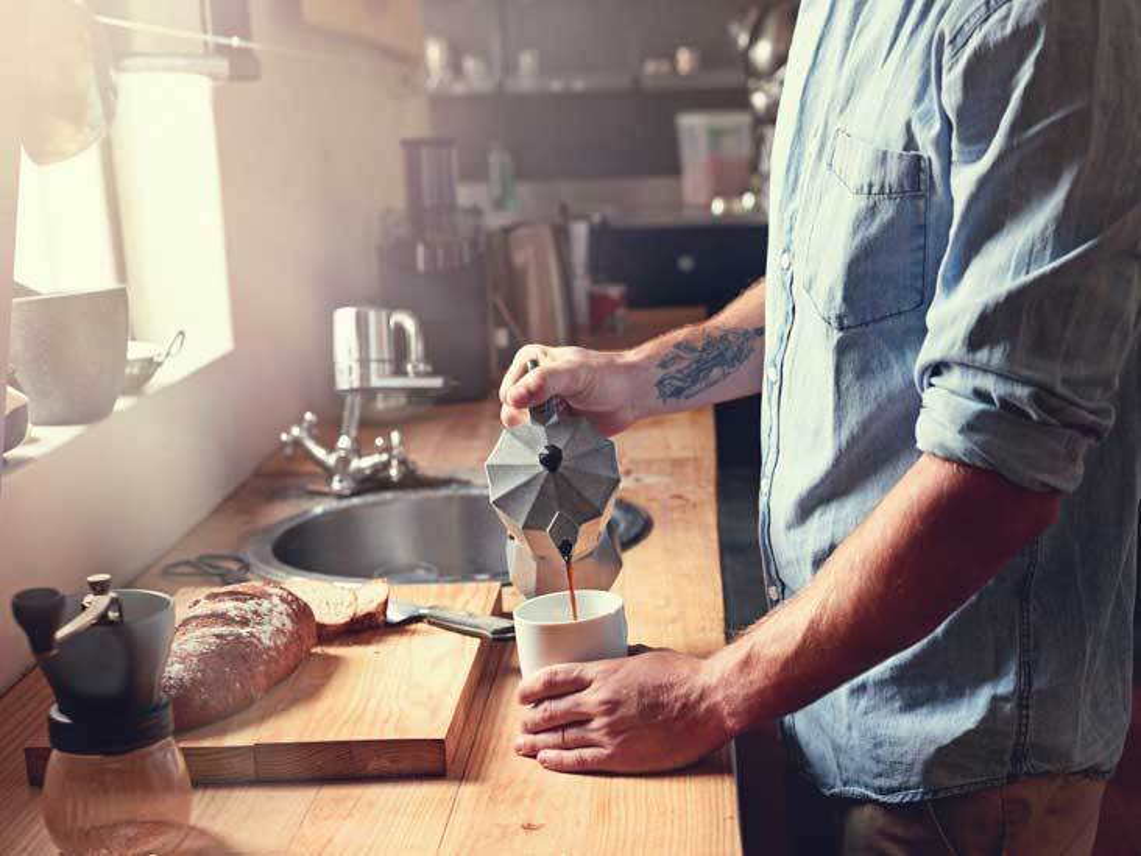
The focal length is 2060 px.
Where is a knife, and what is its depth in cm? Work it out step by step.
Pixel: (451, 621)
Edge pixels: (388, 608), (513, 632)
Apparent size = √((513 − 388)² + (632 − 608)²) = 127 px
Physical size ≈ 10.7 cm
Depth = focal length × physical size ÷ apparent size = 2060 × 10.7 ÷ 127 = 173.6 cm
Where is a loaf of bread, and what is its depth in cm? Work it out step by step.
Pixel: (234, 650)
Edge pixels: (172, 702), (300, 597)
Apparent size = √((300 − 172)² + (702 − 597)²) = 166 px
Physical size ≈ 12.8 cm
Depth = focal length × physical size ÷ apparent size = 2060 × 12.8 ÷ 166 = 158.8 cm
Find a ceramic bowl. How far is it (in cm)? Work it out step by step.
Pixel: (70, 354)
Edge pixels: (60, 424), (78, 292)
Apparent size = √((78 − 60)² + (424 − 292)²) = 133 px
Physical size ≈ 12.2 cm
Depth = focal length × physical size ÷ apparent size = 2060 × 12.2 ÷ 133 = 189.0 cm
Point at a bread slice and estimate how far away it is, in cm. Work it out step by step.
Pixel: (343, 605)
Edge pixels: (282, 583), (387, 611)
Apparent size = √((387 − 282)² + (611 − 583)²) = 109 px
Physical size ≈ 9.1 cm
Depth = focal length × physical size ÷ apparent size = 2060 × 9.1 ÷ 109 = 172.0 cm
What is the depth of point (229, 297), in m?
2.31
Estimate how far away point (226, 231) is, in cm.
230.2
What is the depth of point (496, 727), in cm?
160.8
